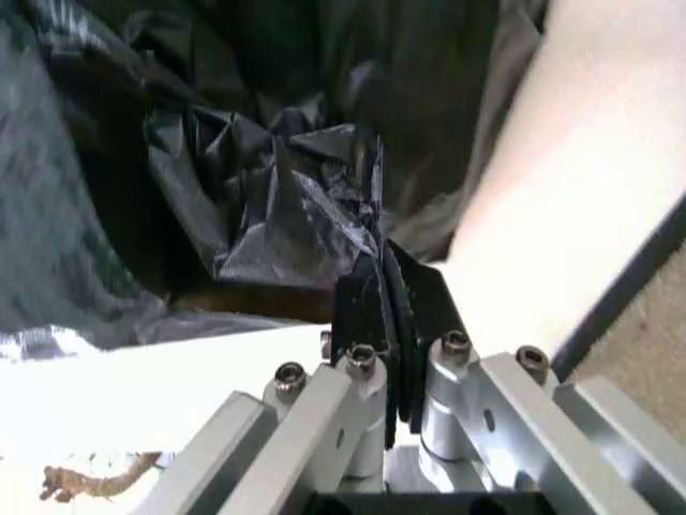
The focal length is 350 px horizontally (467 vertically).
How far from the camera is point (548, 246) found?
0.43 metres

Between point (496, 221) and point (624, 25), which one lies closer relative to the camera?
point (624, 25)

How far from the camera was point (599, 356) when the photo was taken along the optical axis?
562 millimetres

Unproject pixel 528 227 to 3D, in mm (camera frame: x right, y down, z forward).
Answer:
(227, -27, 410)

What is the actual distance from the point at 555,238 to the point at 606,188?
0.07 m

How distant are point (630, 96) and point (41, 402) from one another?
0.73 m

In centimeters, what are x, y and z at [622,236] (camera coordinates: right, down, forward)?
(36.7, -2.1, 44.1)

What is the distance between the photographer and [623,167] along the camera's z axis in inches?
14.93

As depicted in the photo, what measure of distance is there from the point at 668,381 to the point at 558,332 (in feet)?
0.44

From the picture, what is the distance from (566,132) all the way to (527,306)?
0.21 meters

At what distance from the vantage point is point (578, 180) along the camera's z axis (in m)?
0.38

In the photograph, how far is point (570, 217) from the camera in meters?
0.41

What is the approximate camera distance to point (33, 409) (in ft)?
1.50

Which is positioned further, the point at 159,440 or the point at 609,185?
the point at 159,440

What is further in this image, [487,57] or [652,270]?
[652,270]

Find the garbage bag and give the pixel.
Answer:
[279, 172]

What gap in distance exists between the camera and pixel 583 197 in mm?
397

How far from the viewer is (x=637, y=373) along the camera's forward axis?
50.9 centimetres
